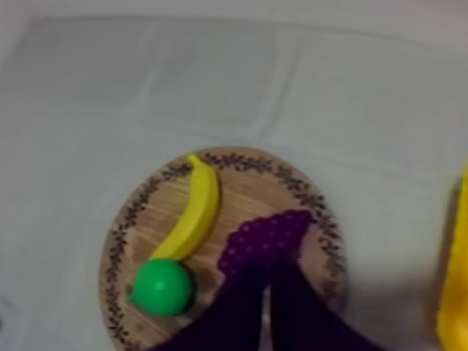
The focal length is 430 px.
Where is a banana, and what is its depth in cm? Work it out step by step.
Position in the image: (193, 227)
Opposite edges: (174, 259), (210, 165)
Apparent span = √((210 − 174)² + (259 − 165)²) = 101 px
True span ≈ 11.8 cm
Depth = focal length × true span ÷ apparent span = 430 × 11.8 ÷ 101 = 50.2 cm
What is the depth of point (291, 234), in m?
0.437
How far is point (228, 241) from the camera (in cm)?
44.4
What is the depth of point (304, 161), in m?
0.512
